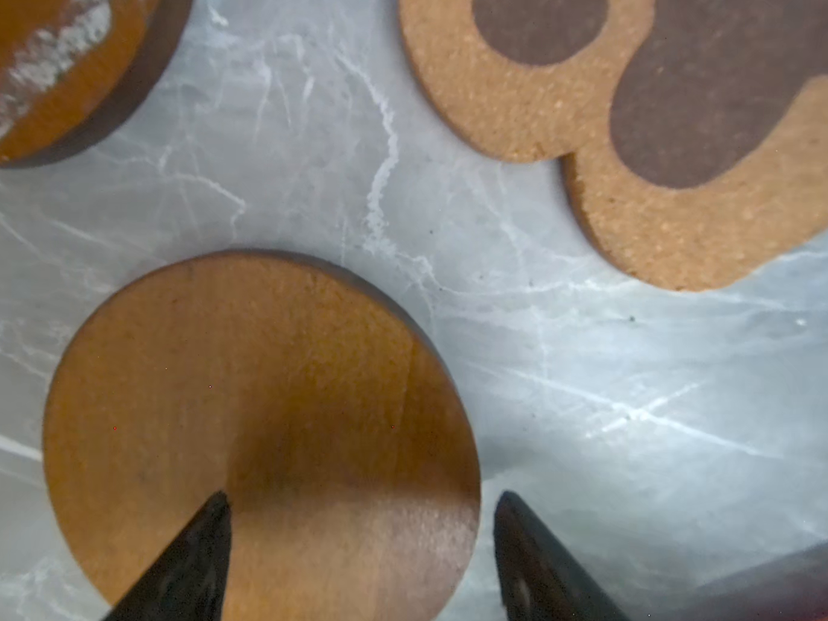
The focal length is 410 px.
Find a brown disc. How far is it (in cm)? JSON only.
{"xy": [300, 433], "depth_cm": 9.5}
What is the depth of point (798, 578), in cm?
10.4
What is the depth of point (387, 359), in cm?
8.9
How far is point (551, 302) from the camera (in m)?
0.10
